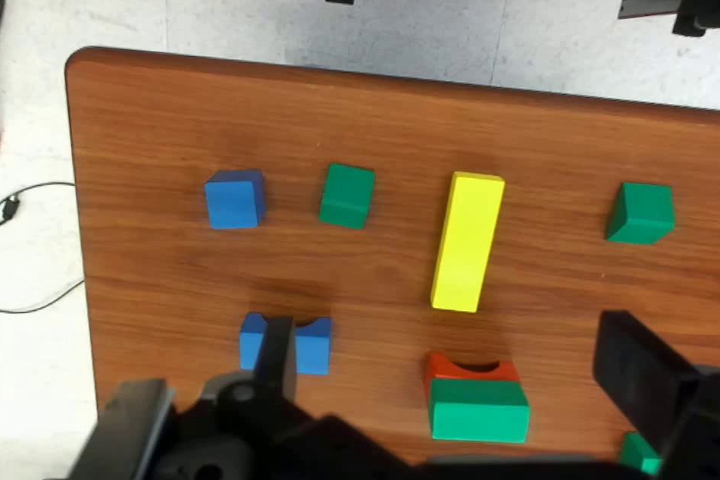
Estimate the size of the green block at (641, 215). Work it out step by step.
Physical size ≈ 3.7 cm
Edge pixels: (639, 243), (644, 184)
Size in the image = √((644 - 639)² + (243 - 184)²) = 59 px
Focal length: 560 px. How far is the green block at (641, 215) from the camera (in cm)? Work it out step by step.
Depth = focal length × physical size / size in the image = 560 × 3.7 / 59 = 35.1 cm
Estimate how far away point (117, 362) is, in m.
0.424
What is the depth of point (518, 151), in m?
0.343
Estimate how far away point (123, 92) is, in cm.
34.2
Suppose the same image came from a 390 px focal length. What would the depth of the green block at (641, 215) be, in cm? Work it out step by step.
Depth = focal length × physical size / size in the image = 390 × 3.7 / 59 = 24.5 cm
